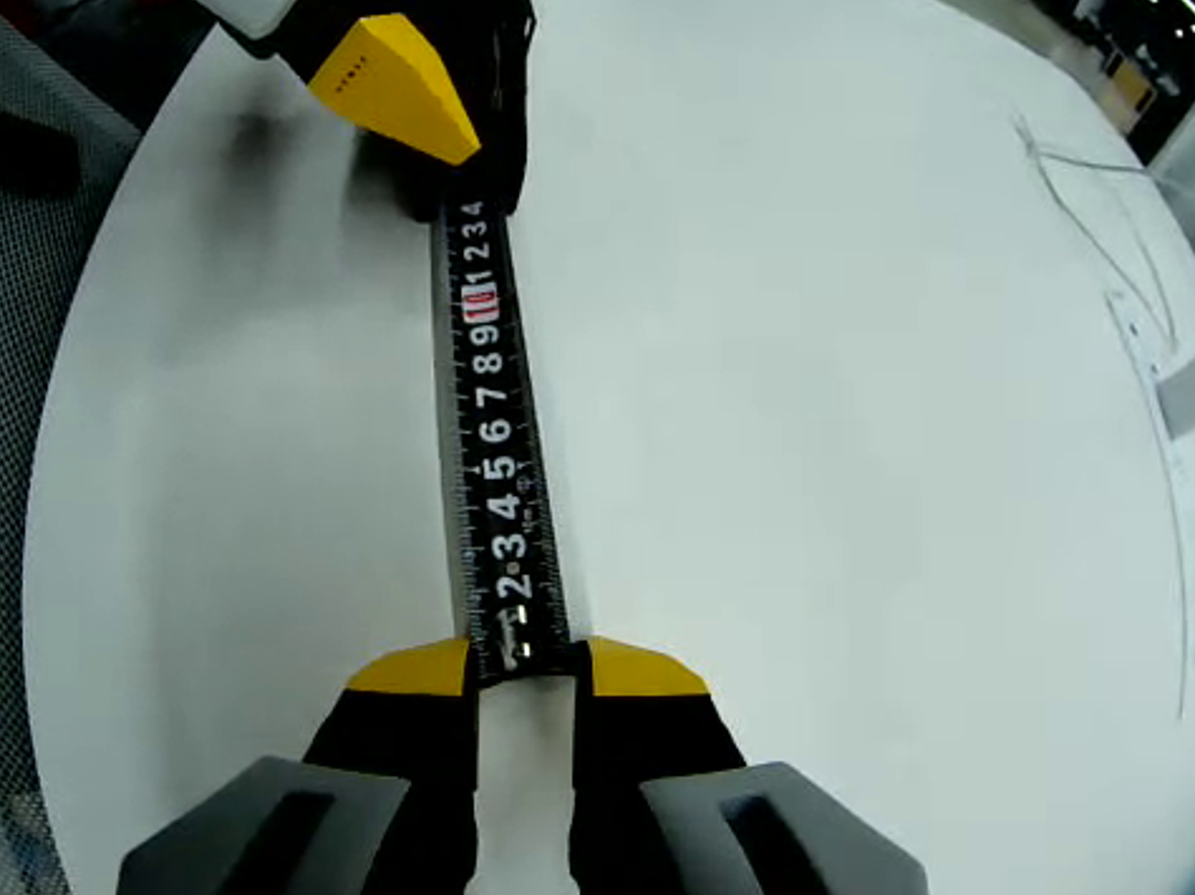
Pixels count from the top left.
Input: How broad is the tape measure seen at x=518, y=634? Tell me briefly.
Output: Side to side, the width of the tape measure seen at x=518, y=634 is about 0.9in.
